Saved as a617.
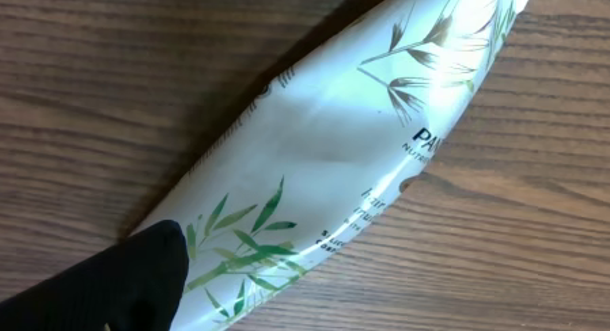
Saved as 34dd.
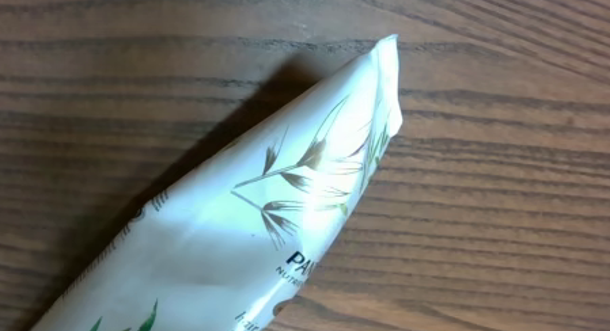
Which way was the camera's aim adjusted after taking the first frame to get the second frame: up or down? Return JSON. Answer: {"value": "up"}
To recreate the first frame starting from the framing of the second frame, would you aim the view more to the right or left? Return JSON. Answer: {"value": "left"}
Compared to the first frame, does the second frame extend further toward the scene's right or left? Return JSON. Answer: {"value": "right"}
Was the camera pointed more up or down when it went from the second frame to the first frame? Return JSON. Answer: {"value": "down"}
